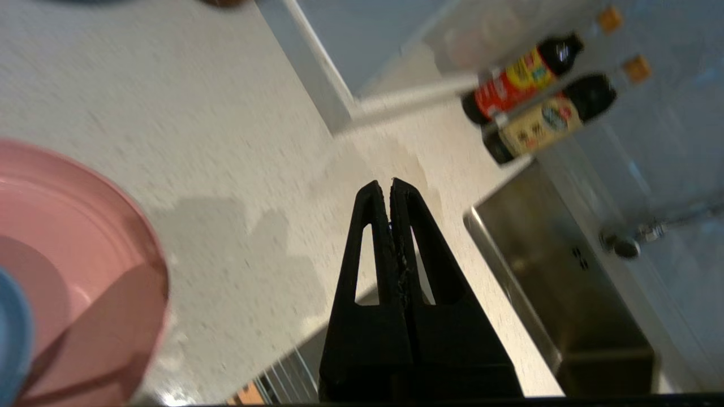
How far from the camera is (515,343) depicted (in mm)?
420

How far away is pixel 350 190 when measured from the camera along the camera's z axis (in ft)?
1.25

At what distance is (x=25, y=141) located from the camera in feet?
0.82

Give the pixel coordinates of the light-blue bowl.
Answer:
(11,333)

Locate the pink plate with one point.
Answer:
(73, 226)

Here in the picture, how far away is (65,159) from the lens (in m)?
0.25

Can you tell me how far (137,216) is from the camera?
0.857ft

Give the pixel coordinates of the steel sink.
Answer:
(565,271)

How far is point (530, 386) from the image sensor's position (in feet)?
1.34
